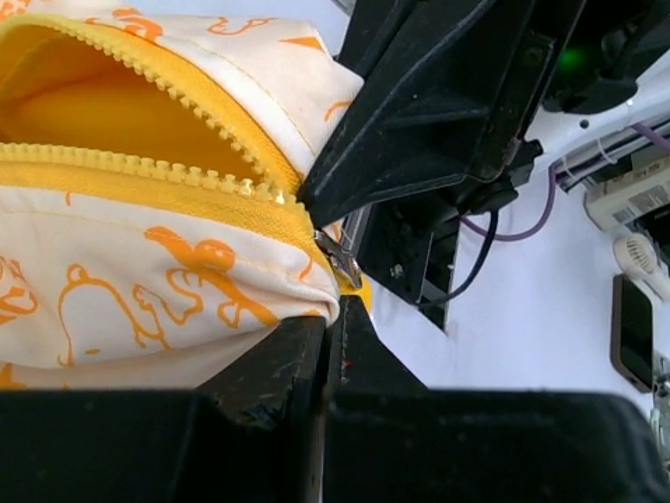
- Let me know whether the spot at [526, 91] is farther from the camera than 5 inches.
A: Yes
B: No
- A: Yes
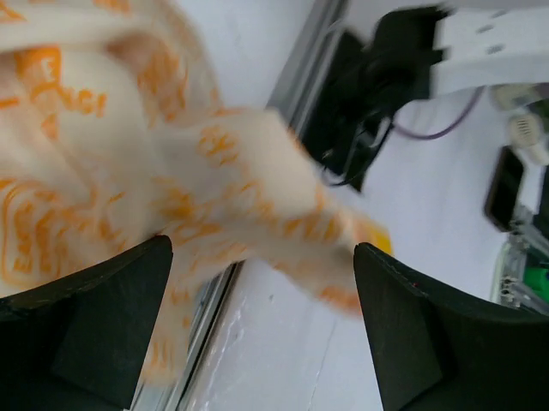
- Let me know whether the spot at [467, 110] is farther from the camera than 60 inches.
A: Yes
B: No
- B: No
